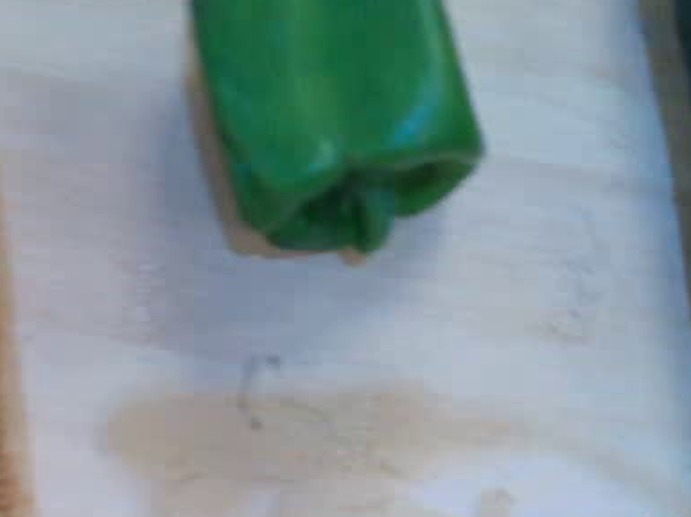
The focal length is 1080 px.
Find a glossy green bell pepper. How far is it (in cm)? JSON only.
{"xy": [334, 79], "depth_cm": 25.2}
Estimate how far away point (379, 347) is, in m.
0.314
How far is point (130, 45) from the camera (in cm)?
32.2
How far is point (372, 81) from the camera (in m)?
0.252
